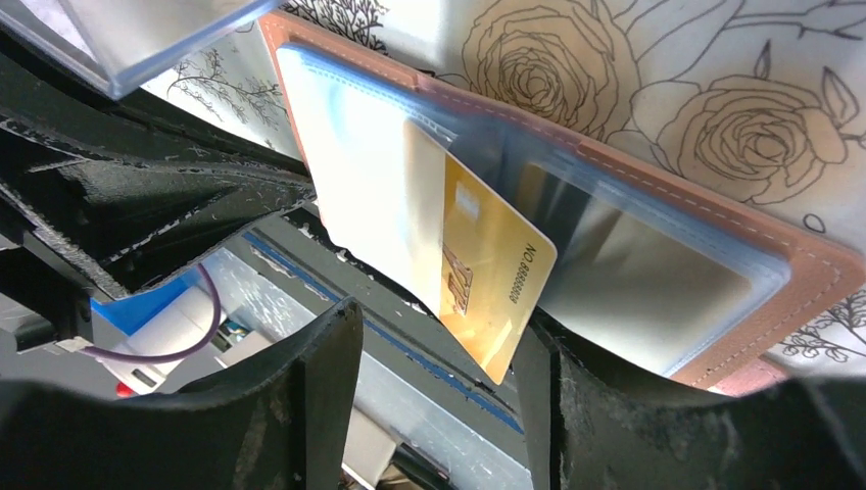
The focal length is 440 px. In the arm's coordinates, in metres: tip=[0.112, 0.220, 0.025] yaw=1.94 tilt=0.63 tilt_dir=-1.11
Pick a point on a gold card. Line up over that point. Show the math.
Gold card: pixel (497, 250)
Where the gripper would land: (444, 292)
Offset right in the picture ≈ 0.017 m
Offset up in the picture ≈ 0.038 m
Picture right, in the arm's axes = (cos(yaw), sin(yaw)) = (cos(1.94), sin(1.94)) = (-0.361, 0.933)
Picture up, in the arm's axes = (-sin(yaw), cos(yaw)) = (-0.933, -0.361)
Move = offset right × picture right + offset up × picture up = 0.017 × (-0.361, 0.933) + 0.038 × (-0.933, -0.361) = (-0.042, 0.002) m
Target = tip + move = (0.112, 0.220) + (-0.042, 0.002) = (0.070, 0.222) m
Length of the move = √((-0.042)² + 0.002²) = 0.042 m
Lined up before moving (within 0.02 m)? 0.042 ≥ 0.02, so no
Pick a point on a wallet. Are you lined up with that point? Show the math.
Wallet: pixel (689, 278)
Where the gripper would land: (444, 292)
Offset right in the picture ≈ 0.059 m
Offset up in the picture ≈ 0.048 m
Picture right, in the arm's axes = (cos(yaw), sin(yaw)) = (cos(1.94), sin(1.94)) = (-0.361, 0.933)
Picture up, in the arm's axes = (-sin(yaw), cos(yaw)) = (-0.933, -0.361)
Move = offset right × picture right + offset up × picture up = 0.059 × (-0.361, 0.933) + 0.048 × (-0.933, -0.361) = (-0.066, 0.038) m
Target = tip + move = (0.112, 0.220) + (-0.066, 0.038) = (0.046, 0.258) m
Length of the move = √((-0.066)² + 0.038²) = 0.076 m
Lined up (within 0.02 m)? 0.076 ≥ 0.02, so no
